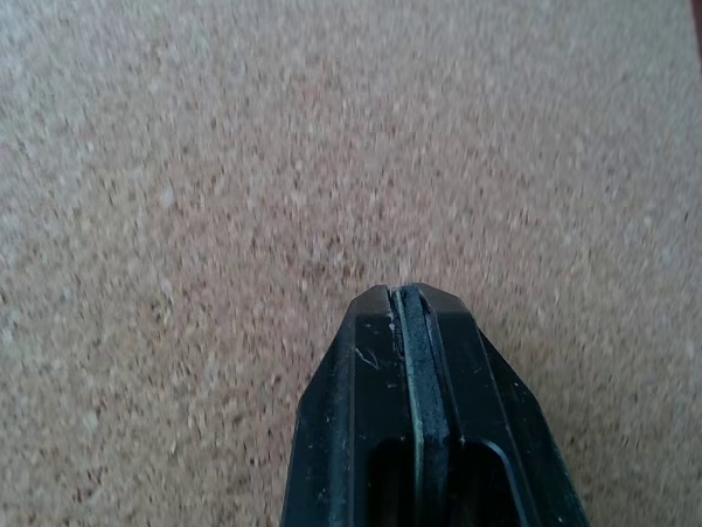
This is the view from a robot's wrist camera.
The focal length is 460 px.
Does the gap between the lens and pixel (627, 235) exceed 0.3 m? no
